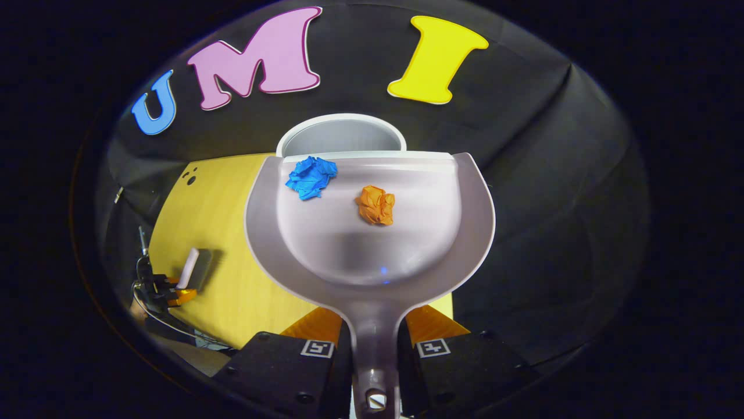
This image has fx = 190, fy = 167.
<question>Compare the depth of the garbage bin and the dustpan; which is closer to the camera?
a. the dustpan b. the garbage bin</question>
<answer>a.</answer>
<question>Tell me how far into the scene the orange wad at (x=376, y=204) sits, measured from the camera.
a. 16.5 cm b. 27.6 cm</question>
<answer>a.</answer>
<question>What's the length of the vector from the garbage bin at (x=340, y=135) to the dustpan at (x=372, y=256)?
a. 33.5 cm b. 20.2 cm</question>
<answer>a.</answer>
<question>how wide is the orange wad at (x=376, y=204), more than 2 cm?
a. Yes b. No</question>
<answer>a.</answer>
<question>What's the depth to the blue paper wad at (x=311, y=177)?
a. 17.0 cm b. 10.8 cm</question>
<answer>a.</answer>
